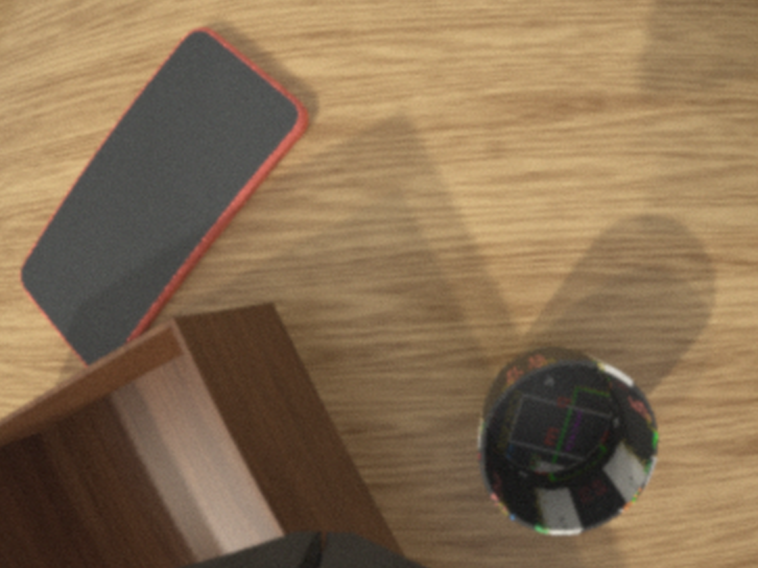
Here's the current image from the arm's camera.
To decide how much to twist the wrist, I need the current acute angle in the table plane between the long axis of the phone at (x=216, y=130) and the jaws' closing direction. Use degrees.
47
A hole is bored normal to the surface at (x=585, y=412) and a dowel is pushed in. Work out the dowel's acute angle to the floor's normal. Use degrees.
0
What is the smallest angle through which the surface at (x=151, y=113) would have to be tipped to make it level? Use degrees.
0
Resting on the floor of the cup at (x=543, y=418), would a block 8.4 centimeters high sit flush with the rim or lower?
no
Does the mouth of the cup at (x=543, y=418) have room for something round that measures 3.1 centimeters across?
yes
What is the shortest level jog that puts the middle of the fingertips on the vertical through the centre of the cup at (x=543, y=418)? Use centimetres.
5.3
